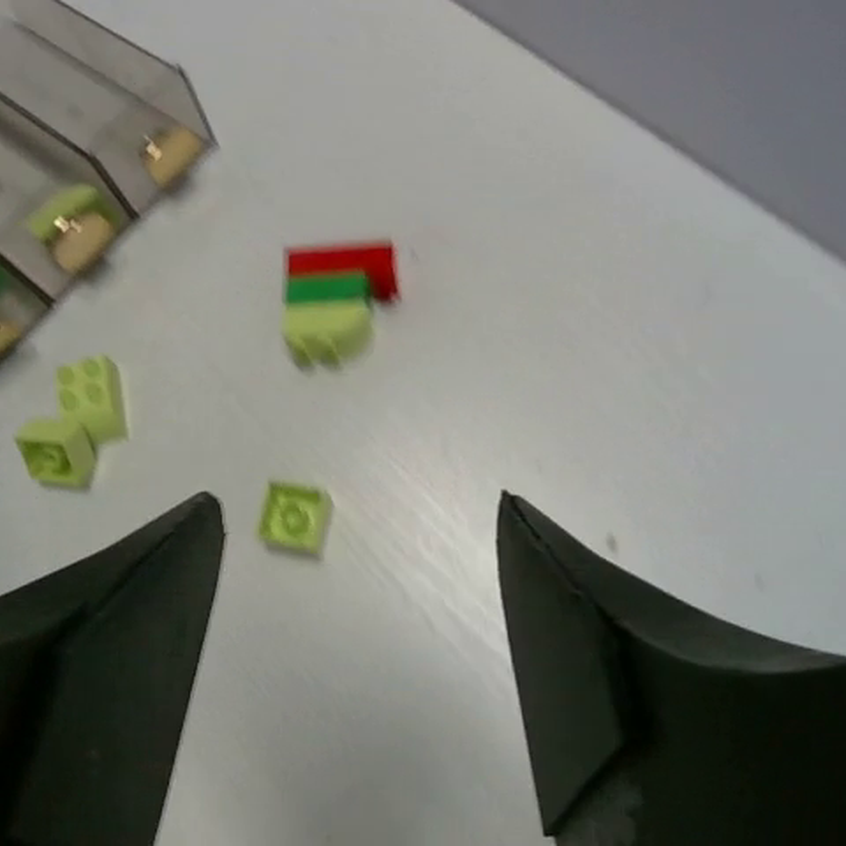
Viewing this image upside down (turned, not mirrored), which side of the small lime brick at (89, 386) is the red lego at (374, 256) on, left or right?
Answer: Left
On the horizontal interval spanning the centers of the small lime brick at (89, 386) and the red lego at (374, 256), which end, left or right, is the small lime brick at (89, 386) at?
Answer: Left
